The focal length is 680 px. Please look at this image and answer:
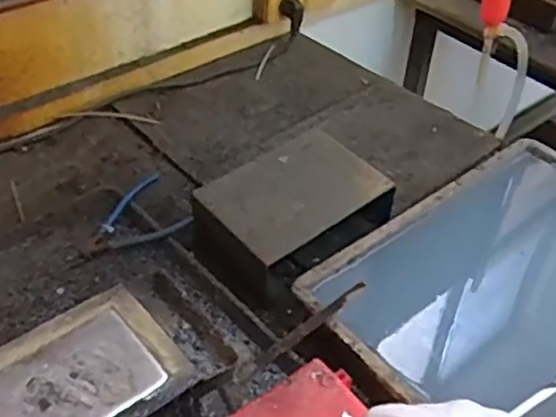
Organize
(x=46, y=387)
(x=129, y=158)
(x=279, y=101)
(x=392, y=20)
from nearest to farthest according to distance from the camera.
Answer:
(x=46, y=387)
(x=129, y=158)
(x=279, y=101)
(x=392, y=20)

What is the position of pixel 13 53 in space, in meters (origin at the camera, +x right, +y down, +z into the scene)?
(-0.366, -0.214, 0.939)

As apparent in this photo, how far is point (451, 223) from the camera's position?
0.818m

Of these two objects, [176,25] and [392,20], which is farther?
[392,20]

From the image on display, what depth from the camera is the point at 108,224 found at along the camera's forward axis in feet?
2.705

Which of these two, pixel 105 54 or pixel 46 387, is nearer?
pixel 46 387

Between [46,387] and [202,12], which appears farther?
[202,12]

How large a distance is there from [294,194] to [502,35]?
2.182ft

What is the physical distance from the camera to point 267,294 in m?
0.778

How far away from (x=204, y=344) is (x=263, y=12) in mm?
700

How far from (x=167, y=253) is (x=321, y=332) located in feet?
0.749

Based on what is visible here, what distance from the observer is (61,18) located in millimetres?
959

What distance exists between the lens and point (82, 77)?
1.032 meters

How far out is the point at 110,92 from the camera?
1.070 metres

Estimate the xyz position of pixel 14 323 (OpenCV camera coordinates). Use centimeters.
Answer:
(-27.7, 12.0, 72.5)

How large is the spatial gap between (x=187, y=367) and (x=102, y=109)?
573 millimetres

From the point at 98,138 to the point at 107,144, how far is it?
2.1 cm

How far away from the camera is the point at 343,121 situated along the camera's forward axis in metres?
1.010

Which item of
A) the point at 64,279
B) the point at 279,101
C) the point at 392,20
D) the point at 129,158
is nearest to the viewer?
the point at 64,279

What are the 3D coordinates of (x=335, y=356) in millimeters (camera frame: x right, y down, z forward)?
(57, 147, 680)

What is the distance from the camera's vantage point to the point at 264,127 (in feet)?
3.380

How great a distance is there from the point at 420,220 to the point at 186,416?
357 millimetres

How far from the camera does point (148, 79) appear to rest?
110.0 cm
